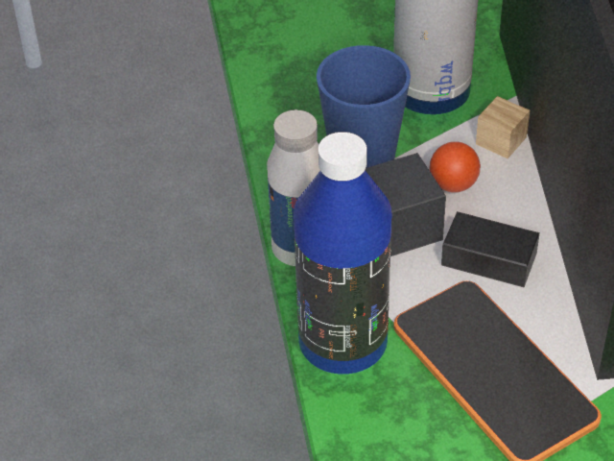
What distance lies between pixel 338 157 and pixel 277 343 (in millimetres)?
1292

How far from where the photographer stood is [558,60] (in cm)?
103.5

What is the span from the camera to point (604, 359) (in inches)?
38.58

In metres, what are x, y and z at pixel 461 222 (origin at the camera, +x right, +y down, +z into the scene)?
(0.116, -0.006, 1.067)

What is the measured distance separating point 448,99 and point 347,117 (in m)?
0.140

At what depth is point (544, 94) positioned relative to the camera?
3.582 ft

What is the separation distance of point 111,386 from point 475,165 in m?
1.126

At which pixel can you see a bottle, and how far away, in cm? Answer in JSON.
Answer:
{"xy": [342, 260], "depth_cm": 91.8}

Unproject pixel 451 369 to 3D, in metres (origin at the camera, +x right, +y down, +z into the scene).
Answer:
(0.101, 0.097, 0.995)

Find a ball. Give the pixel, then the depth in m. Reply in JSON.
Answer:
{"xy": [455, 166], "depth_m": 1.095}

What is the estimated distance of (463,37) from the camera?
113.6cm

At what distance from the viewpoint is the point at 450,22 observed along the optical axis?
1117 mm

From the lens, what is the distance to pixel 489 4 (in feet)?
4.216

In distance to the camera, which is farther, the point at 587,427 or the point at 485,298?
the point at 485,298

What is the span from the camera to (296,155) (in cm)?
100.0

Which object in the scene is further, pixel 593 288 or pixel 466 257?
pixel 466 257

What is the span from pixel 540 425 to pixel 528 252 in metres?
0.143

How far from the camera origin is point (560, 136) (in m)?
1.048

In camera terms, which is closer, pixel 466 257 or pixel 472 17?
pixel 466 257
